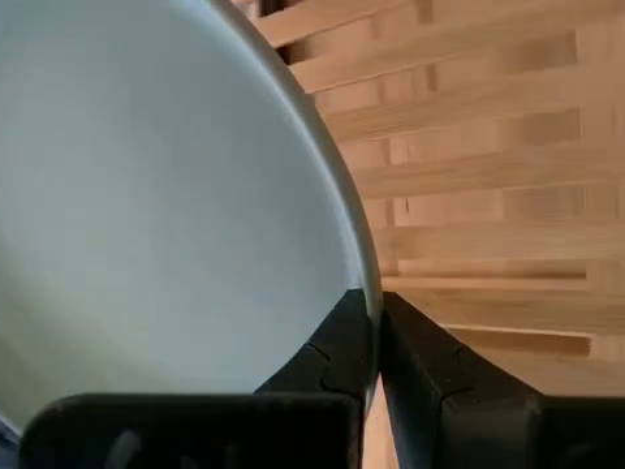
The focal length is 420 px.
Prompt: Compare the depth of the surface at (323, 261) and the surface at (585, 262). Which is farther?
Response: The surface at (585, 262)

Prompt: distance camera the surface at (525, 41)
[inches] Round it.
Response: 6 inches

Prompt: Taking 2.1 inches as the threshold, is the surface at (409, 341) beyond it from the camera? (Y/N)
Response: Y

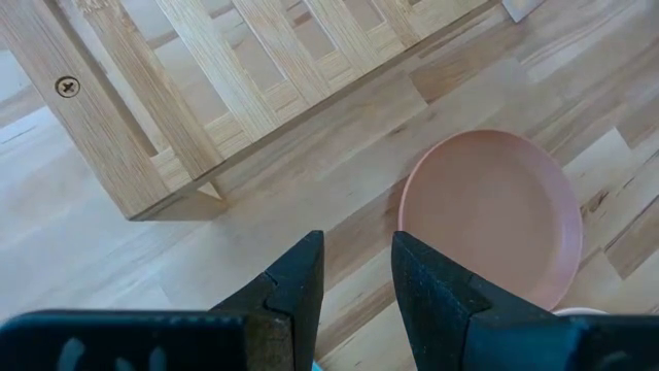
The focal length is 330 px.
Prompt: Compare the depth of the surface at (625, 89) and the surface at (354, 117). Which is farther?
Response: The surface at (625, 89)

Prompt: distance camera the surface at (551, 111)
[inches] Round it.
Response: 14 inches

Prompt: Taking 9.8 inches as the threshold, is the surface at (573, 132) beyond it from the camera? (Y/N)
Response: Y

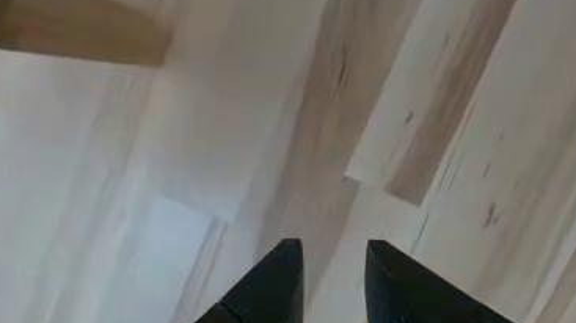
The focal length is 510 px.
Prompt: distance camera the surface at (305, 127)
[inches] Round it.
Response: 11 inches

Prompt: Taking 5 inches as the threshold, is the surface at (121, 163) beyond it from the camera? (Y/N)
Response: Y

